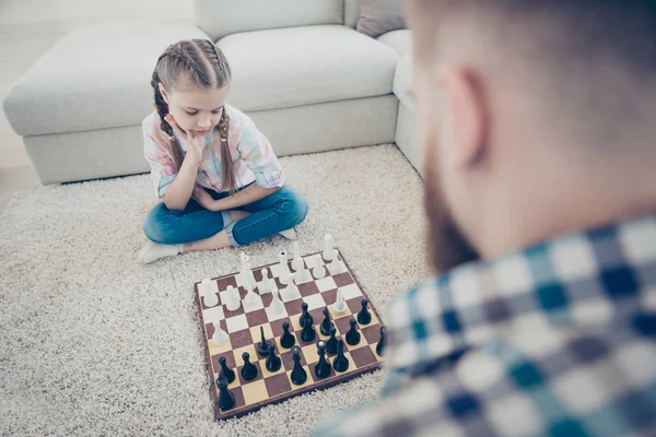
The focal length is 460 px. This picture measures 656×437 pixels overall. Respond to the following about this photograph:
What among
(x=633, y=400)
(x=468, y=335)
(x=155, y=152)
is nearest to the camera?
(x=633, y=400)

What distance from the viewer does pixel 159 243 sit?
1.65m

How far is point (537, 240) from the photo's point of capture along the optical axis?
14.1 inches

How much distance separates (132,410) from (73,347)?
312 millimetres

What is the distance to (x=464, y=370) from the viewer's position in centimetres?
35

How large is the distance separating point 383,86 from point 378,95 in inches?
2.3

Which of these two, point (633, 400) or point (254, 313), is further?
point (254, 313)

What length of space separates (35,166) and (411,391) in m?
2.15

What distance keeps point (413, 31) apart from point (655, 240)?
27 cm

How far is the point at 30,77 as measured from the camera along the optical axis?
1896 mm

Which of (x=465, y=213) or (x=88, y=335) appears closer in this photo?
(x=465, y=213)

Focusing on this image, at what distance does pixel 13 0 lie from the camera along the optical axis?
15.7 ft

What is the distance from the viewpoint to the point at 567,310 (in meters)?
0.33

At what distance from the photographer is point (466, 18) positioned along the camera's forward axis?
37 centimetres

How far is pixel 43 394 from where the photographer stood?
124 cm

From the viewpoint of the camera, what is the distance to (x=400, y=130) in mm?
2244

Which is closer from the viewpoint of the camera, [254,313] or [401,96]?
[254,313]

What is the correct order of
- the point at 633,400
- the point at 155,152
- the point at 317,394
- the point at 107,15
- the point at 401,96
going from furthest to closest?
the point at 107,15 → the point at 401,96 → the point at 155,152 → the point at 317,394 → the point at 633,400

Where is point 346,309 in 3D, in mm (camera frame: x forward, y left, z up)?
(1397, -54, -275)

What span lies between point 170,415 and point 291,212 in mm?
783

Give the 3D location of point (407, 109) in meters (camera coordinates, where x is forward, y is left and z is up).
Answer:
(2.10, -0.36, 0.49)

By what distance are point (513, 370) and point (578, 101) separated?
19 cm

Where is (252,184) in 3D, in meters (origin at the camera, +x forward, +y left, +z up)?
(1.70, 0.28, 0.13)
